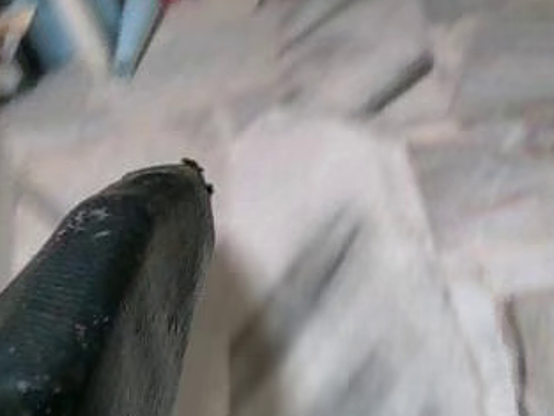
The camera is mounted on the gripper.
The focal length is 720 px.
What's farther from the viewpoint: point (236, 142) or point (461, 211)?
point (236, 142)

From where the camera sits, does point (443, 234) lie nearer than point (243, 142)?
yep

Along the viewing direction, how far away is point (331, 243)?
106.6cm

